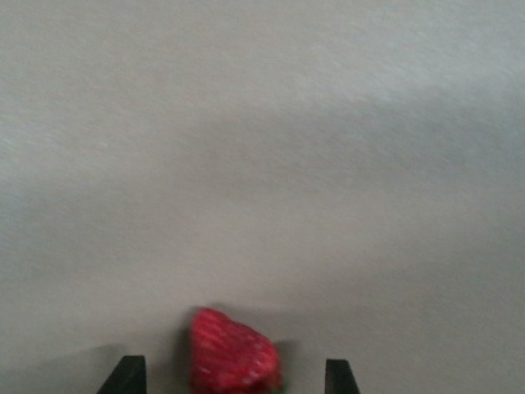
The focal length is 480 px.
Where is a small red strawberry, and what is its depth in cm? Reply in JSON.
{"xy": [232, 366], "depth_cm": 15.4}
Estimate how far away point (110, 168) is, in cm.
15.8
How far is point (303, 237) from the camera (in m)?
0.170
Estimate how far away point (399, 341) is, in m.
0.181
